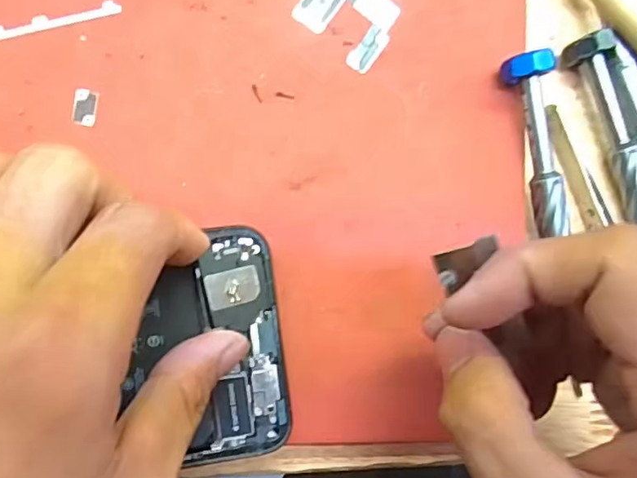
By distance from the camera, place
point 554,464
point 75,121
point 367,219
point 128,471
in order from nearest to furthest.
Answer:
point 128,471 → point 554,464 → point 75,121 → point 367,219

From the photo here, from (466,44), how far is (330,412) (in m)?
0.144

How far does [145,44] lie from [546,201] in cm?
15.3

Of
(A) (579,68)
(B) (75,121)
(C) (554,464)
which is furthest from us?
(A) (579,68)

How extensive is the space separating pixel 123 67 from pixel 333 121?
0.247 feet

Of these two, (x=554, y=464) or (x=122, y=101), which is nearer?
(x=554, y=464)

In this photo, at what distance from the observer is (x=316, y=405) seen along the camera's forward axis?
192 mm

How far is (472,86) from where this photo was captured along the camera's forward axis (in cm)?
22.0

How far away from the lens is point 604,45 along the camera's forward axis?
22.5cm

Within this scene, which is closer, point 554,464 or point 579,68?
point 554,464

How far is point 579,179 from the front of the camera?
231 mm

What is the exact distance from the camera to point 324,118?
0.670ft

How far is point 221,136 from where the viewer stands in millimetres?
194

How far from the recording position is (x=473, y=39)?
22.1cm

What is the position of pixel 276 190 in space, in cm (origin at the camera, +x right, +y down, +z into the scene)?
(-1.5, -1.7, 19.7)

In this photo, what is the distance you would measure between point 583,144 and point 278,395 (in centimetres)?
15.9

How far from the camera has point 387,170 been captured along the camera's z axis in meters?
0.210

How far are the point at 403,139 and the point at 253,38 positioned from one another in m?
0.065

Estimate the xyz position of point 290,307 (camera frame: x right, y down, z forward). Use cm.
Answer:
(-1.0, 2.4, 19.4)

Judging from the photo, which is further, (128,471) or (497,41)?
(497,41)

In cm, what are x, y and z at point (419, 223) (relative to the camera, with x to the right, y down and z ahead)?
(3.6, -0.5, 21.0)

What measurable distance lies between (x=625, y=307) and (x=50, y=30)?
18.6 centimetres

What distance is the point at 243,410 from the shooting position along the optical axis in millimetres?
180
